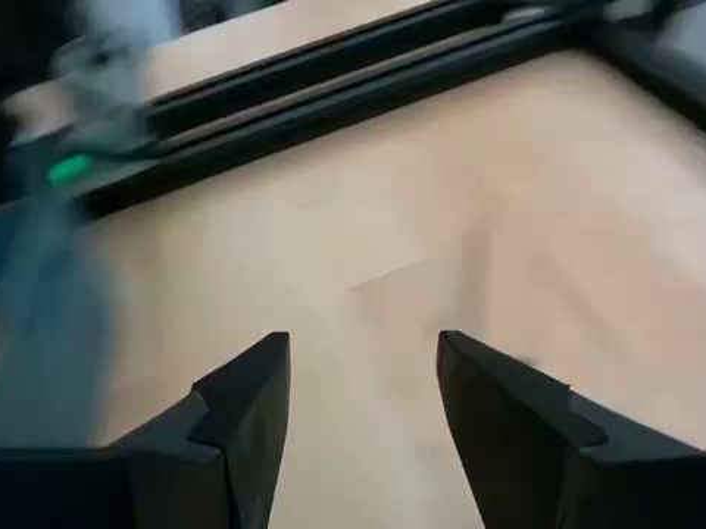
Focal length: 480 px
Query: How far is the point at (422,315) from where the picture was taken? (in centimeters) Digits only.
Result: 22.1
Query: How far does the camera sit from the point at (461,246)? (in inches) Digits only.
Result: 9.6
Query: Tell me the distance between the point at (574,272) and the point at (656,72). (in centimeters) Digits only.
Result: 15.2
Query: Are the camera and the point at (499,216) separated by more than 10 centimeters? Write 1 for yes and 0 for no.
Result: 1
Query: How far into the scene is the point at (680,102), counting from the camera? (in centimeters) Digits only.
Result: 27.7
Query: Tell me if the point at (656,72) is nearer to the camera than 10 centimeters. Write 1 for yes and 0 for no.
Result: 0
